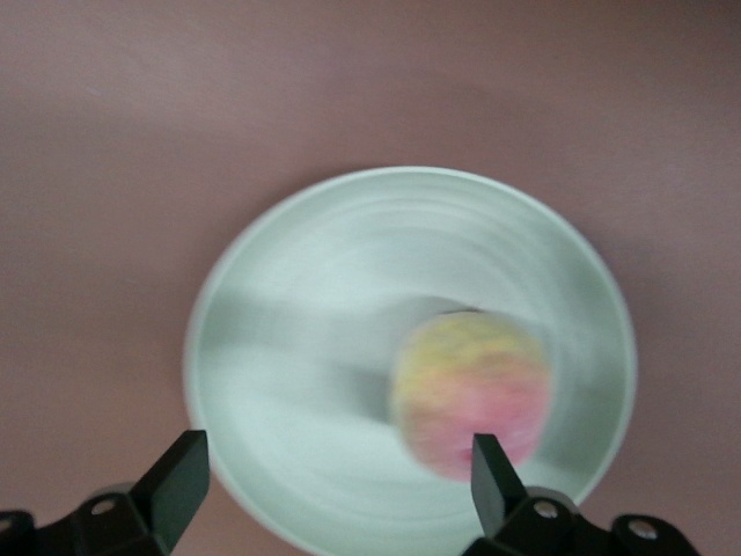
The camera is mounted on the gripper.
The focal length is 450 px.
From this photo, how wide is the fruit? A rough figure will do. 8 cm
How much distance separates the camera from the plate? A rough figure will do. 24 cm
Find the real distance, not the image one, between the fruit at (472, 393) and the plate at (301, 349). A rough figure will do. 9 cm
